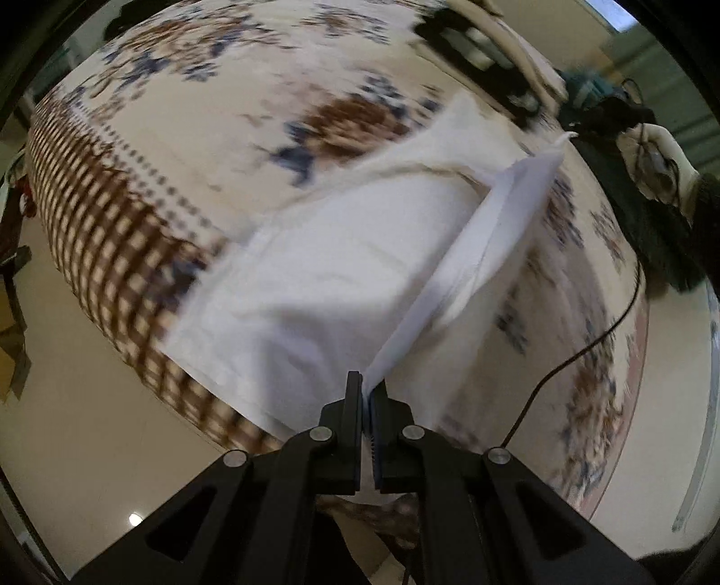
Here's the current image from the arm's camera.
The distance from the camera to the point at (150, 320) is 20.5cm.
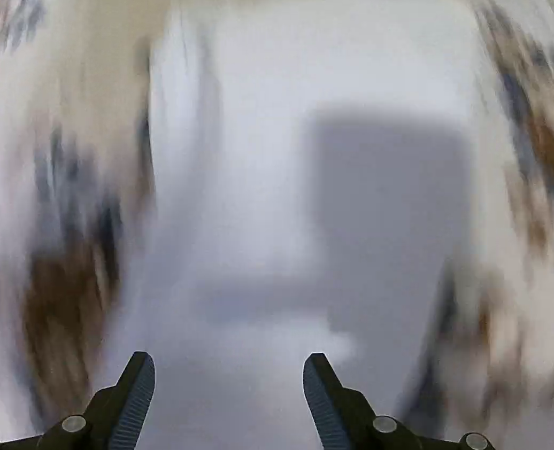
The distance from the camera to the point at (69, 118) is 15.2cm.
